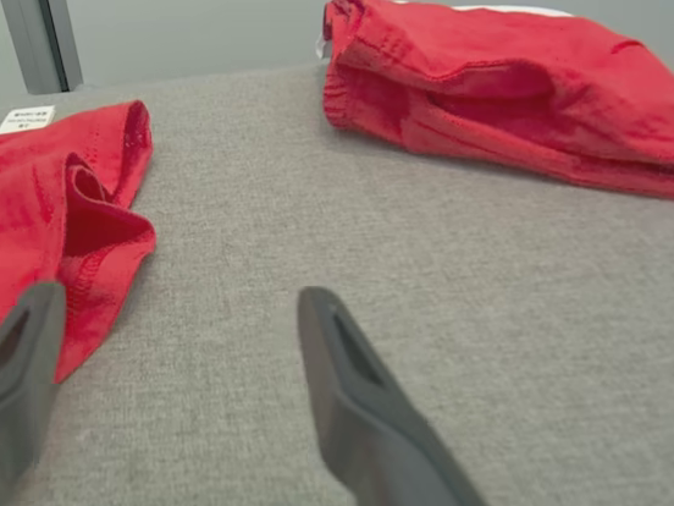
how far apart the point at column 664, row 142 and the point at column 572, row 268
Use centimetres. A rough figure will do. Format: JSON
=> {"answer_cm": 6}
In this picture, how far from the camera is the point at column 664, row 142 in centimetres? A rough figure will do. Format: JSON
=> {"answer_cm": 24}
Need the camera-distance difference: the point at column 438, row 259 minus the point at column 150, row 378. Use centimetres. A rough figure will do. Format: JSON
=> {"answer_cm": 5}
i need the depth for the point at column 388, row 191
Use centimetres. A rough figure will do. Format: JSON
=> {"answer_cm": 24}
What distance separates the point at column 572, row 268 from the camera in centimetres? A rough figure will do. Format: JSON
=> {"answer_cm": 22}
